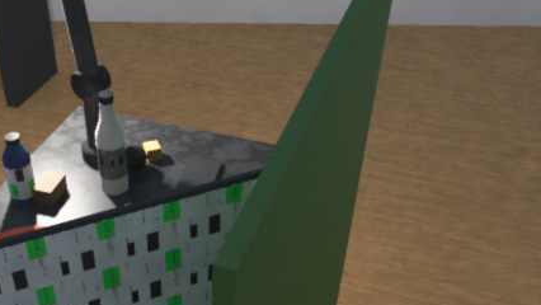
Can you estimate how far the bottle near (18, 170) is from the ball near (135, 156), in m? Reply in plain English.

Straight line: 0.26m.

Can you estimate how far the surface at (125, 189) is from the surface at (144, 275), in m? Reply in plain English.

Straight line: 0.60m.

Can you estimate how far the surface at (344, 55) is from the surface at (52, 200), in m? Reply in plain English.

Straight line: 0.77m.

